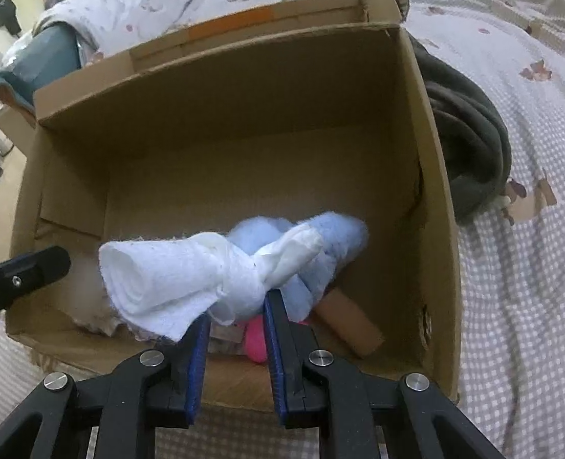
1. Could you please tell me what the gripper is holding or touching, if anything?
The gripper appears to be holding a bunched white cloth.
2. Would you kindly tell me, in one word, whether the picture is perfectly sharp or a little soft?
Soft
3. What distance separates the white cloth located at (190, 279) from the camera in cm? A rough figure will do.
The camera's distance to the white cloth located at (190, 279) comes out to 8 cm.
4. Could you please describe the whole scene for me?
A black gripper is positioned over an open cardboard box, with a bunched white cloth at its fingertips. Inside the box are a light blue soft item, something bright pink and a brown item. The box sits on a patterned fabric surface, with a dark grey-green cloth beside it on the right.
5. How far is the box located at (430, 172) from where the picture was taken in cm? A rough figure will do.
In camera coordinates, the box located at (430, 172) has a depth of 13 cm.
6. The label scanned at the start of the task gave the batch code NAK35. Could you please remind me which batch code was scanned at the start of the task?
The batch code scanned was NAK35.
